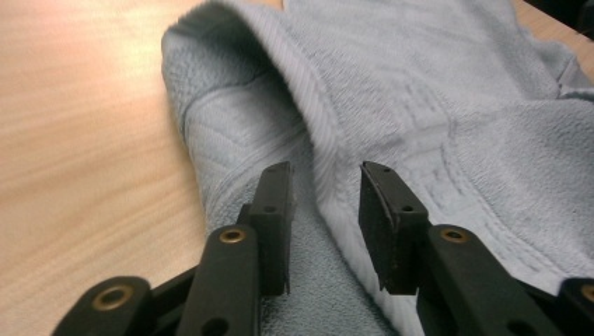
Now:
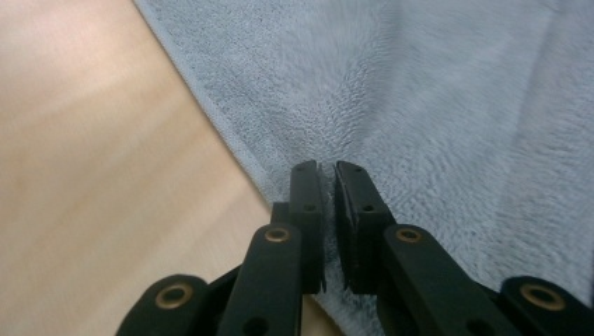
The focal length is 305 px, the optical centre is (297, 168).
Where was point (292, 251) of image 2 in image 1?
on the gripper
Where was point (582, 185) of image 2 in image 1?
out of view
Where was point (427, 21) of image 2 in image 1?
[494, 113]
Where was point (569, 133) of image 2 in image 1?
out of view
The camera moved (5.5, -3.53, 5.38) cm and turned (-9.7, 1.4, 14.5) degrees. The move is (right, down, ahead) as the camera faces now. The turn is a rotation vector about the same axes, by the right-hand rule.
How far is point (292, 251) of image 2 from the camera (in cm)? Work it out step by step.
Match in image 1: it moves with the camera, so can't triangulate
Estimated depth ≈ 6.7 cm
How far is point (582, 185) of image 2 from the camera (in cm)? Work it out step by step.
Match in image 1: out of view, so can't triangulate
Estimated depth ≈ 12.2 cm
